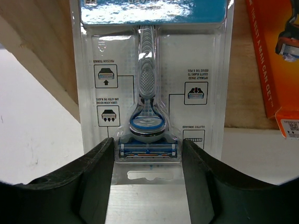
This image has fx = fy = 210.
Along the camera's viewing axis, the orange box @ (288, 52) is 7.8 in out.
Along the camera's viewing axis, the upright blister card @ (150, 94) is 5.3 in out.
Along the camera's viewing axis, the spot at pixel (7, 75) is 18.9 in out.
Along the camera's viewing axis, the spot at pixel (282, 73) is 7.5 in out.
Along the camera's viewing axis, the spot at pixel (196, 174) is 3.9 in out.
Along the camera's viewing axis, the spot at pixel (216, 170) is 3.4 in out.
